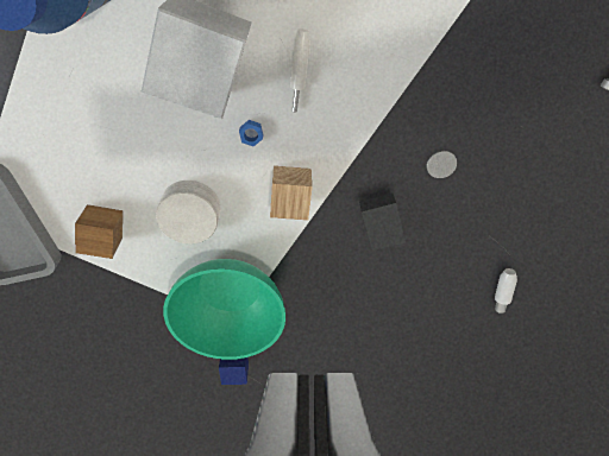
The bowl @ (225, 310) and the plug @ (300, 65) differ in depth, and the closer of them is the plug.
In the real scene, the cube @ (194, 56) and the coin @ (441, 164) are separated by 20.5 cm, point to point.
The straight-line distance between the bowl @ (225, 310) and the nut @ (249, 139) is 17.4 cm.
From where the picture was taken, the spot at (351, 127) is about 39.0 cm away.
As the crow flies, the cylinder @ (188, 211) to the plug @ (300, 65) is 14.0 cm.
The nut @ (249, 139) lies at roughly 38.9 cm from the camera.
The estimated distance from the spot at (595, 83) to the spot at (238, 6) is 25.8 cm.
